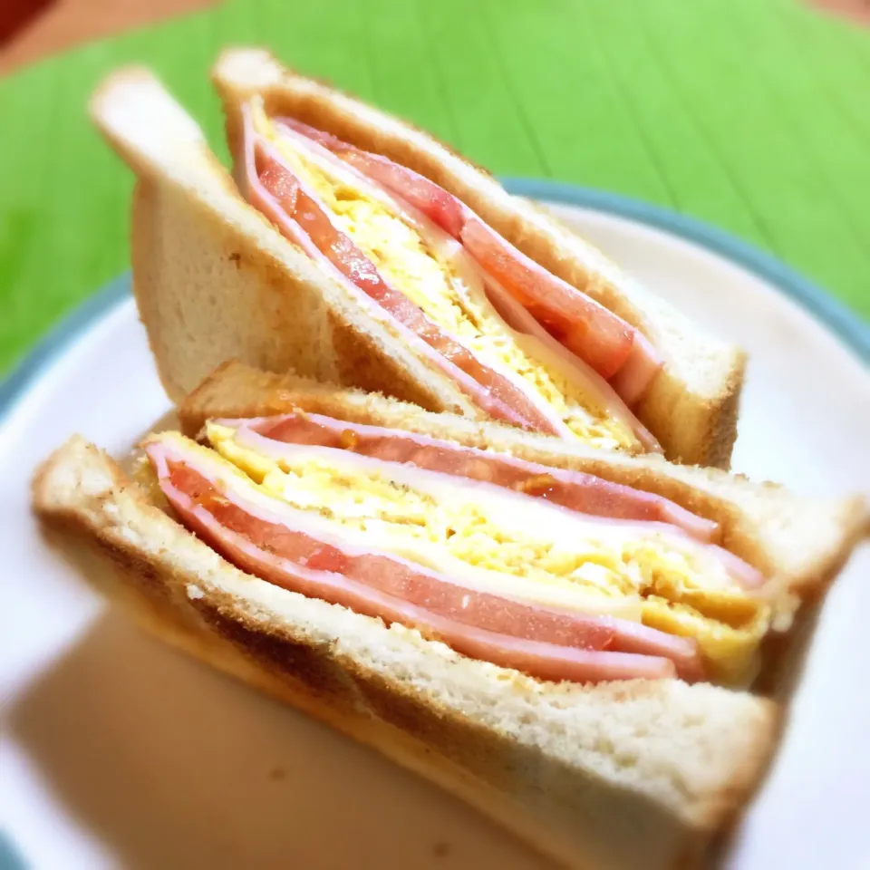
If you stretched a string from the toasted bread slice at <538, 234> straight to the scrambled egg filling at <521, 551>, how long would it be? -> Roughly 6.4 centimeters
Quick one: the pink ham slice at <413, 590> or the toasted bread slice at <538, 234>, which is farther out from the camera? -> The toasted bread slice
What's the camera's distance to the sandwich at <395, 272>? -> Roughly 22.6 centimeters
